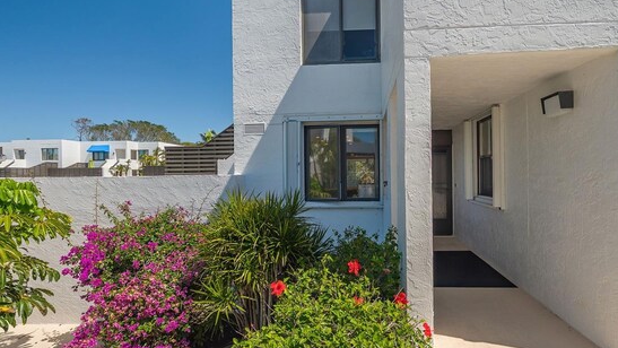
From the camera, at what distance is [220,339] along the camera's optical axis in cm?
458

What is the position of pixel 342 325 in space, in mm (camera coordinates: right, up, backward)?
(273, -1207, -2775)

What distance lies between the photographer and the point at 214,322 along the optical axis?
4038 millimetres

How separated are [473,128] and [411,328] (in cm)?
564

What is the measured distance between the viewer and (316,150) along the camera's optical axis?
22.6ft

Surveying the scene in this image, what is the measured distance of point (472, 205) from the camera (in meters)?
7.43

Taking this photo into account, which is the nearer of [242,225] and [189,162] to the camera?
[242,225]

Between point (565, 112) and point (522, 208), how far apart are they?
1.75m

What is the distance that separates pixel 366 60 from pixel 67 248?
243 inches

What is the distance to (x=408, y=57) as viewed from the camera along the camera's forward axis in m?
3.40

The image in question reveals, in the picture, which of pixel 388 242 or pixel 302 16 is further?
pixel 302 16

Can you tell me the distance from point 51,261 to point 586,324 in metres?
7.58

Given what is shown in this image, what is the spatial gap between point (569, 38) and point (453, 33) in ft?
3.43

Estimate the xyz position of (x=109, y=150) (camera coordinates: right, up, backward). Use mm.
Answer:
(-24050, 2799, -43053)

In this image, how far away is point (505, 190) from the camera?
5.63 metres

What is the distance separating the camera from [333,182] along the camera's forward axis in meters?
6.81

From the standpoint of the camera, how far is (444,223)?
31.6ft

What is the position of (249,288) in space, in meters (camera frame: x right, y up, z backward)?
(-0.65, -1.25, -3.85)

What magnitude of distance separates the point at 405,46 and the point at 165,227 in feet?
12.2

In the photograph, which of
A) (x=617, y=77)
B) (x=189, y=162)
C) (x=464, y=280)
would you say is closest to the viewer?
(x=617, y=77)

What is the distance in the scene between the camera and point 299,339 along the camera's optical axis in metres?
2.73

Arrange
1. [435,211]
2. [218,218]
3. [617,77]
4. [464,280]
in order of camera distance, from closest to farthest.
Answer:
[617,77]
[218,218]
[464,280]
[435,211]
